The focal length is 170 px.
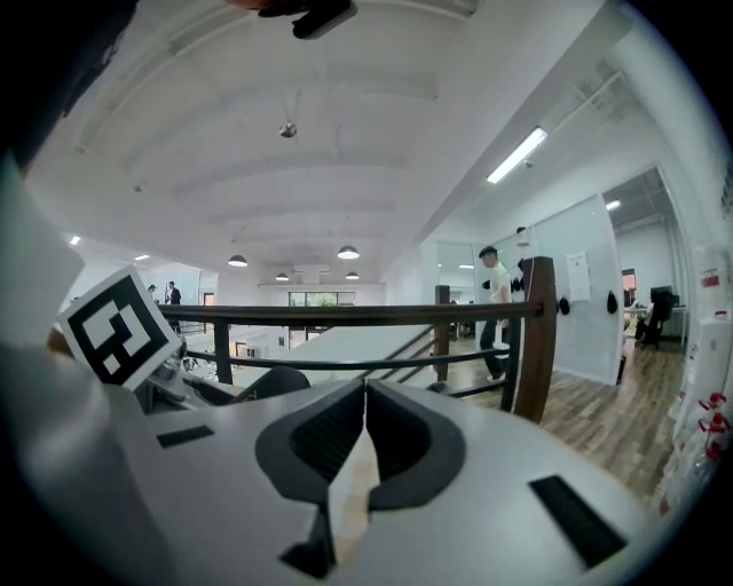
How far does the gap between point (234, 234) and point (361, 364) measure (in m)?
6.209

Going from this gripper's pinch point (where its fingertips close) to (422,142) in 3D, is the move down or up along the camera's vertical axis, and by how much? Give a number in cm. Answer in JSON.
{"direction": "up", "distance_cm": 232.3}

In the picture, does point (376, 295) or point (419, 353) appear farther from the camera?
point (376, 295)

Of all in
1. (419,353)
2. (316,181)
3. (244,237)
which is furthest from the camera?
(244,237)

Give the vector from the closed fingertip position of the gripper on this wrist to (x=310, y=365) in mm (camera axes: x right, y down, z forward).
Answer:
(-236, 237, 540)

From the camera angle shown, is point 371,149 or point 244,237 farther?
point 244,237

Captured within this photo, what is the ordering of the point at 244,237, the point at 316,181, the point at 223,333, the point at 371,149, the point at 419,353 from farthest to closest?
the point at 244,237
the point at 316,181
the point at 371,149
the point at 419,353
the point at 223,333

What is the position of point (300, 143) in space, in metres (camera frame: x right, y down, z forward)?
(-1.155, -2.494, 2.169)

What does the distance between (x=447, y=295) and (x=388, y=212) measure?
3.197 meters

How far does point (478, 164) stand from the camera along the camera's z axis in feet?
3.528

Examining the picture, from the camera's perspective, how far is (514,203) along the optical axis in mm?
2418

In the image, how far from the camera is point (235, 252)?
4.855 metres

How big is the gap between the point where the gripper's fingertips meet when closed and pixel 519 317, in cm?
96.0

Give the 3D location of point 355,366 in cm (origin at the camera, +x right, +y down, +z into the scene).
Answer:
(-6.0, 28.8, 64.8)

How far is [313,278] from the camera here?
5.772 metres

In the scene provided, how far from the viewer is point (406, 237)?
10.651 feet

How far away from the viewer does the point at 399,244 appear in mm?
3810

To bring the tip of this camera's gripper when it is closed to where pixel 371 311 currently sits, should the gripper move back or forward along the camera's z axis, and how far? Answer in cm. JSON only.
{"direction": "forward", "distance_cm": 53.3}

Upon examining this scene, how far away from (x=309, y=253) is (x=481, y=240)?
533.8 centimetres

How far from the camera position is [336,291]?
19.674 feet

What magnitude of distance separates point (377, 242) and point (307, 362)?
5.633 metres

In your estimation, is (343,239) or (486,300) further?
(343,239)

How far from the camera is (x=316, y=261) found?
594.4cm

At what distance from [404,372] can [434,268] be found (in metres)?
2.072

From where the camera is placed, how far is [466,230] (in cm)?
341.6

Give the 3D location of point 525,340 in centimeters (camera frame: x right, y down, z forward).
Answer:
(83.1, 24.8, 72.1)

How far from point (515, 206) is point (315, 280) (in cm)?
584.5
